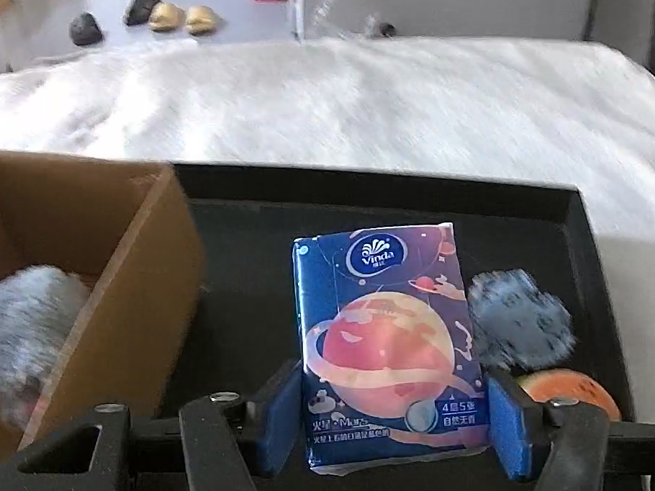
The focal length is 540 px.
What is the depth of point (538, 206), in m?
0.349
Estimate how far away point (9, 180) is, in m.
0.249
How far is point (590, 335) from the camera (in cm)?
28.5
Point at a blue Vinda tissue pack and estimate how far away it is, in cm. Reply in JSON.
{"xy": [391, 389], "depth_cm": 11.7}
